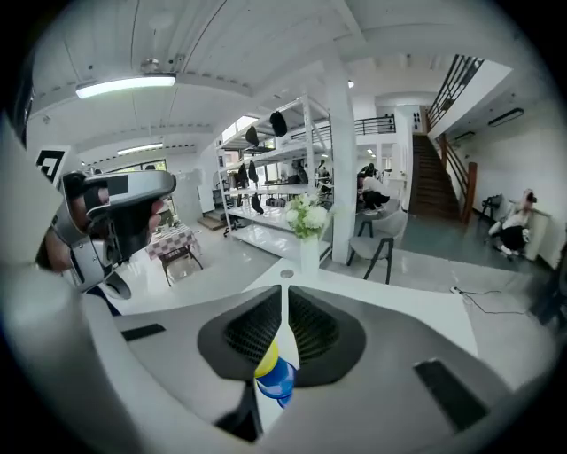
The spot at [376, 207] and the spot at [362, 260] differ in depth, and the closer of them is the spot at [362, 260].
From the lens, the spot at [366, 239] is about 1.42 m away.
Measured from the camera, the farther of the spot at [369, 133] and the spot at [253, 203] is the spot at [369, 133].
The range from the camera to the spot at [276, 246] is 2.19 m.
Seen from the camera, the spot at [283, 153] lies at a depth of 1.40 m.
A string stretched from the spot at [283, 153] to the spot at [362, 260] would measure 1.74 m.
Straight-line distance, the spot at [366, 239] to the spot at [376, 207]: 1.94 m.
